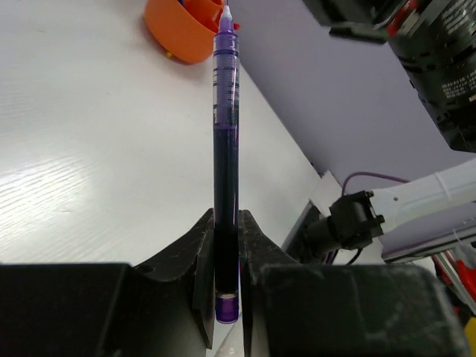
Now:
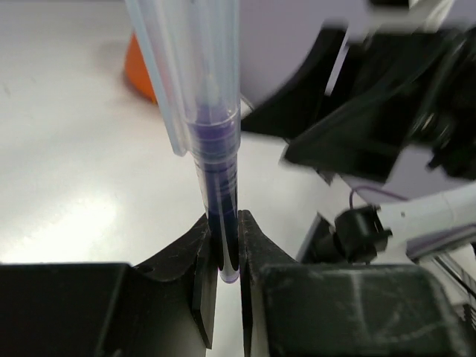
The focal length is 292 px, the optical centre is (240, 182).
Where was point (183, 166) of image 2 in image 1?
[191, 123]
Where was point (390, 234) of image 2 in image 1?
[383, 221]
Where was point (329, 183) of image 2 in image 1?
[321, 176]
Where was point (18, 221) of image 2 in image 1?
[19, 132]
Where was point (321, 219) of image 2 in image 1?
[312, 206]
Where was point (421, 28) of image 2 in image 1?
out of view
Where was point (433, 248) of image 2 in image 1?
[408, 253]
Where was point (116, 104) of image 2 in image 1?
[131, 47]
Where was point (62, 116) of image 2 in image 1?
[75, 41]
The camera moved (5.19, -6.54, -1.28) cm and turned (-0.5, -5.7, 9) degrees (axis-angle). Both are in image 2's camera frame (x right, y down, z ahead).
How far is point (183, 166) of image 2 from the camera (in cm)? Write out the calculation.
Same point in image 1: (191, 123)
Lens distortion: small
With the camera's turn undone = (191, 123) rotated by (0.5, 5.7, -9) degrees = (212, 127)
Parallax in y = 127 - 166 = -39 px
Pixels from centre = 127 - 182 = -55 px
Depth = (focal length * move down - pixels from centre * move ahead) / parallax = (292 * (-6.54) - (-55) * (-1.28)) / (-39) = (-1909.68 - 70.4) / (-39) = -1980.08 / (-39) = 50.8 cm
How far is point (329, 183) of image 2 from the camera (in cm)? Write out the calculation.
Same point in image 1: (321, 176)
Lens distortion: small
With the camera's turn undone = (321, 176) rotated by (0.5, 5.7, -9) degrees = (351, 158)
Parallax in y = 158 - 183 = -25 px
Pixels from centre = 158 - 182 = -24 px
Depth = (focal length * move down - pixels from centre * move ahead) / parallax = (292 * (-6.54) - (-24) * (-1.28)) / (-25) = (-1909.68 - 30.72) / (-25) = -1940.4 / (-25) = 77.6 cm
